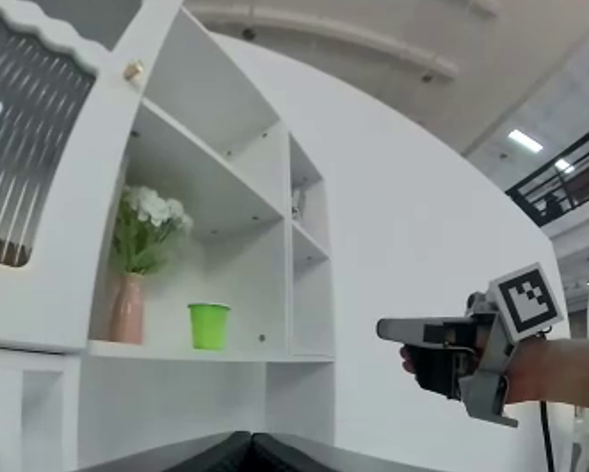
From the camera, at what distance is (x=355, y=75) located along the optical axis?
373.1 centimetres

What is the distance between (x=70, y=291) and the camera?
0.177m

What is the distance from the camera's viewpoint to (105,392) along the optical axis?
0.448 m

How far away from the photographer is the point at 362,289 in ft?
3.336

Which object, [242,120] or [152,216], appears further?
[242,120]

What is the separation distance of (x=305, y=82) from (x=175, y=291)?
1.497m

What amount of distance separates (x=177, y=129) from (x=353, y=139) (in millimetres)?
1222

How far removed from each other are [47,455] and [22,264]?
0.206 m

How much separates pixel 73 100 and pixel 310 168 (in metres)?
0.763

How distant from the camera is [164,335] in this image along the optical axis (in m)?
0.511

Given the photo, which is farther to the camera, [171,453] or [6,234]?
[6,234]

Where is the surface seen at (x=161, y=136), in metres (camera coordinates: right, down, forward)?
(-0.193, -0.158, 0.375)

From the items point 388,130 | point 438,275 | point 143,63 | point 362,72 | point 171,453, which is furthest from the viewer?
point 362,72

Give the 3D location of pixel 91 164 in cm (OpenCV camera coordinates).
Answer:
(-19.6, -8.1, 22.6)

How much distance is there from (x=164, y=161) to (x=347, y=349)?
802 mm

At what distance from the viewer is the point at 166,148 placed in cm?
40.0

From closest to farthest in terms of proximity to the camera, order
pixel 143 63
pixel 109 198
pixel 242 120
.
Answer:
pixel 109 198, pixel 143 63, pixel 242 120

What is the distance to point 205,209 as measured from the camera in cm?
57.2

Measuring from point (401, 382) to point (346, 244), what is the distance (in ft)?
1.878

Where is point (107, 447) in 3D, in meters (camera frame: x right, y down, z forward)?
(-0.427, 0.479, 0.399)

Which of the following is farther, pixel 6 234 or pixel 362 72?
pixel 362 72

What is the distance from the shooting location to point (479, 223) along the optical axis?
1566 millimetres

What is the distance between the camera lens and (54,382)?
0.163 m
